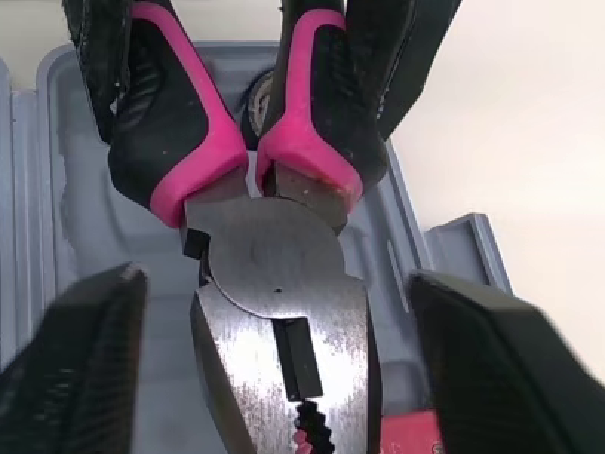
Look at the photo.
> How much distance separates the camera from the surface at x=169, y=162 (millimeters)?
88 millimeters.
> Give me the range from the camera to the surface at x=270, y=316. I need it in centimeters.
8.1 centimeters.
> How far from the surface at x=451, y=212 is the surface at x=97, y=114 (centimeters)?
16.9 centimeters.
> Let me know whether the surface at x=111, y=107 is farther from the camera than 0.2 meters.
No.
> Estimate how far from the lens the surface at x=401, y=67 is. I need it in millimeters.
100 millimeters.
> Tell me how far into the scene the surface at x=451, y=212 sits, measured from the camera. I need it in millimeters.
234 millimeters.
